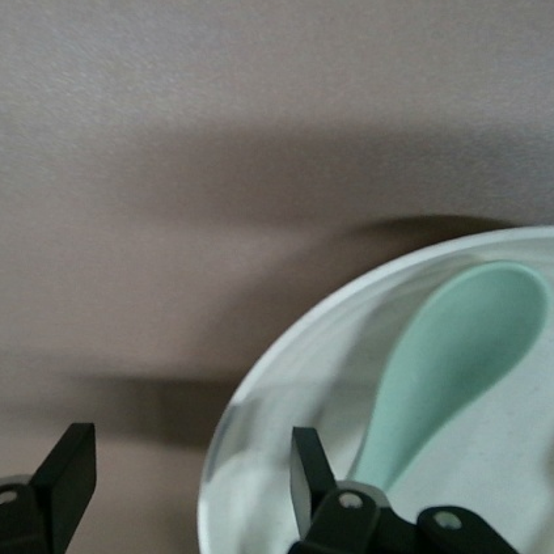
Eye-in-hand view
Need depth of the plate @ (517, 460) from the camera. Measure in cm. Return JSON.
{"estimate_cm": 17.6}
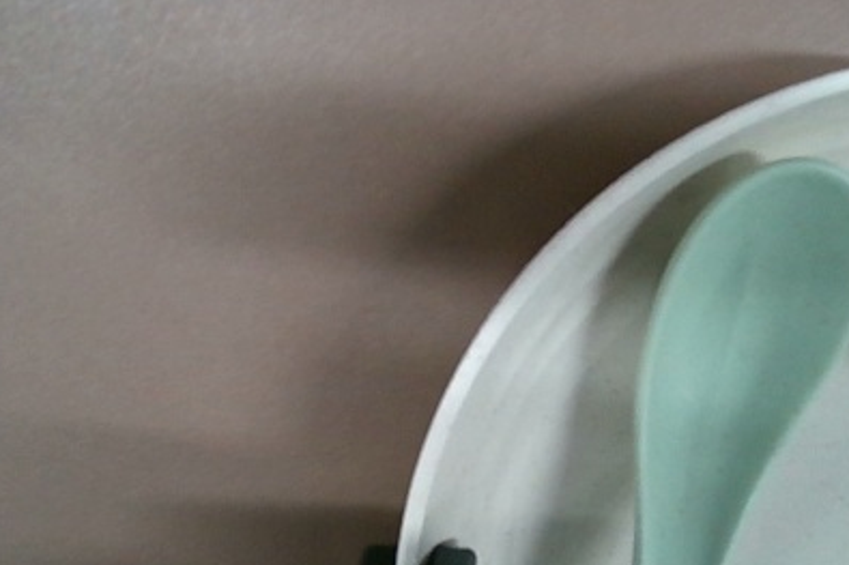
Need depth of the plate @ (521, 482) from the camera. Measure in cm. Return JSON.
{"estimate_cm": 16.3}
